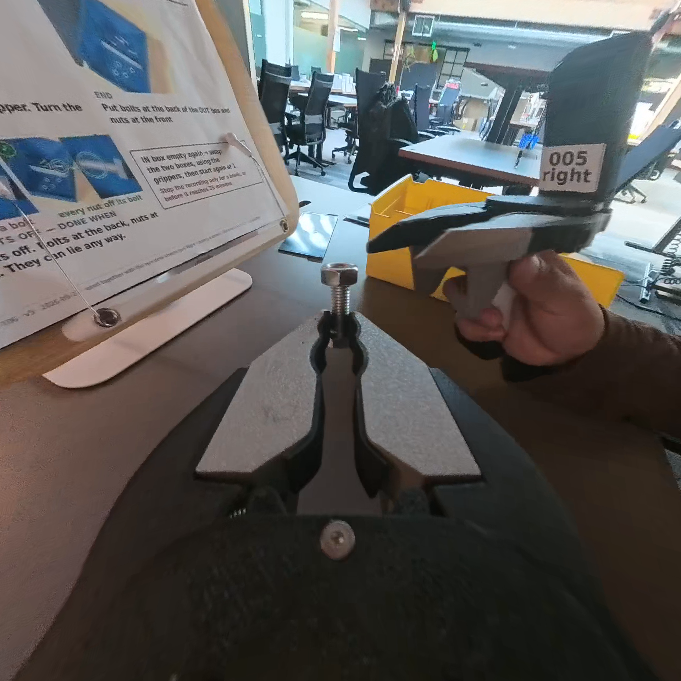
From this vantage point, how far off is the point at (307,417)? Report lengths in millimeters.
Looks like 78 mm.
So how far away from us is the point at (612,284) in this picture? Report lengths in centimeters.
I'd say 29.4 cm.
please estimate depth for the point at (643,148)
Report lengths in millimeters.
Around 1591 mm.
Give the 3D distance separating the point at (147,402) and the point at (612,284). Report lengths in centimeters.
About 45.5 cm.
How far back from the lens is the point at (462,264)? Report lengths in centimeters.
The camera is 14.7 cm from the point at (462,264).
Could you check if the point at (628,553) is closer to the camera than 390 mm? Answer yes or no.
Yes.
